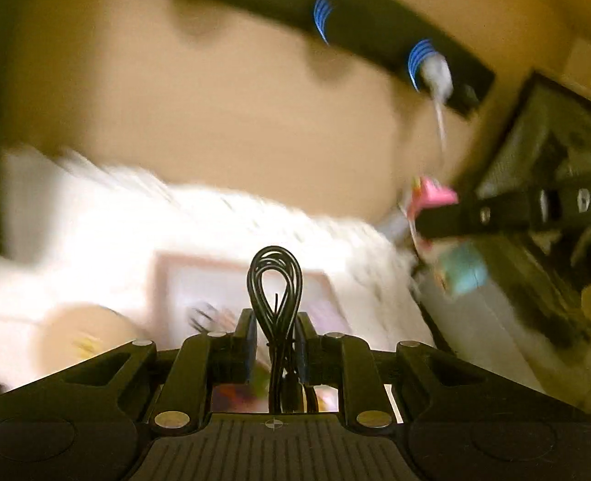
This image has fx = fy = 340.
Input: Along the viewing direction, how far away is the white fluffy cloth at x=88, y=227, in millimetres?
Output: I'd estimate 299 millimetres.
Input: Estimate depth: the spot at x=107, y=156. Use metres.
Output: Roughly 0.333 metres from the viewpoint.
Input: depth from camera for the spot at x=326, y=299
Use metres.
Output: About 0.416 metres from the camera.
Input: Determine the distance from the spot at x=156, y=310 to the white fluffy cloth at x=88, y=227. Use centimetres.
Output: Best guess: 11.0 centimetres.
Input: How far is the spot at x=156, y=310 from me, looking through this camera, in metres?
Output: 0.330 metres, roughly.
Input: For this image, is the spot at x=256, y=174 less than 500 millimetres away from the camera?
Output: yes
